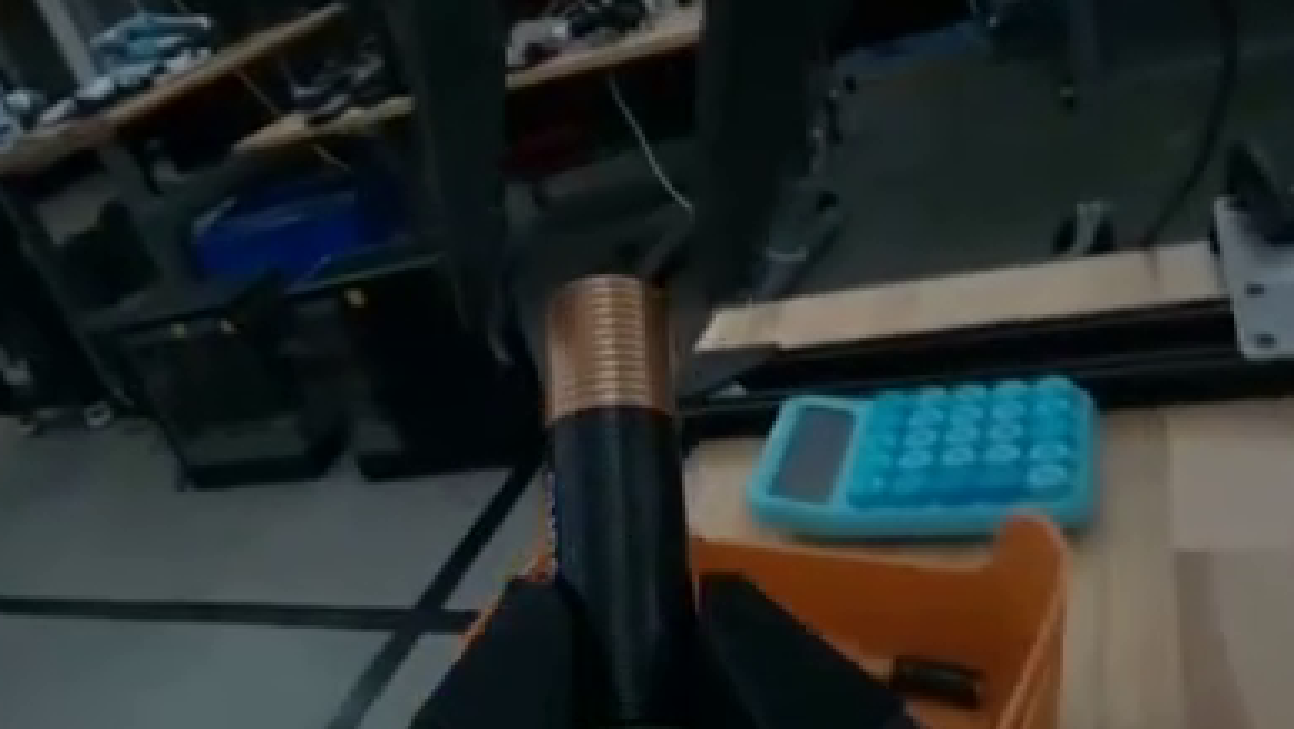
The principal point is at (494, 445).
> Determine the vector, in cm, from the camera's origin to the copper-topped battery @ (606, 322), with components along x right, y down, z forward.
[1.2, -1.3, 11.5]
